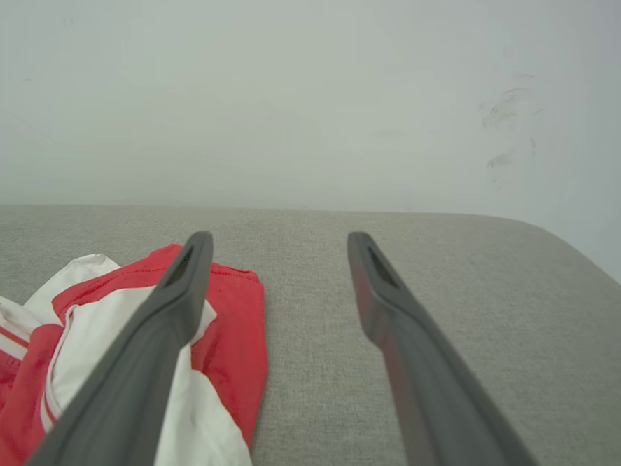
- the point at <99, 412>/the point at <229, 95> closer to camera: point at <99, 412>
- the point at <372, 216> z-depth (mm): 474
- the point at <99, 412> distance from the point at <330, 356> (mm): 211
